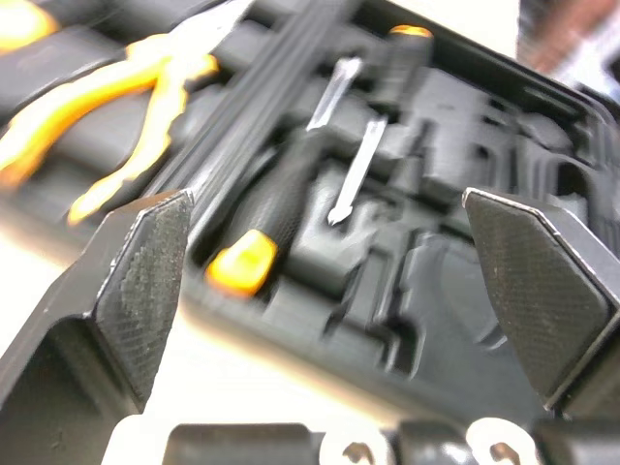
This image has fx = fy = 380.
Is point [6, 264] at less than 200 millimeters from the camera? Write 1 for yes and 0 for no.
1

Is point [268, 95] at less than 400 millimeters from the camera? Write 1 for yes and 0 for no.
1

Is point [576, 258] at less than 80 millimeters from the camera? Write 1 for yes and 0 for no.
1

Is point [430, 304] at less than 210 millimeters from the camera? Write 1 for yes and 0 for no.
1

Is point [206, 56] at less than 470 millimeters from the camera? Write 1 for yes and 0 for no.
1

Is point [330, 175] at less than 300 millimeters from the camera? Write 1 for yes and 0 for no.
1

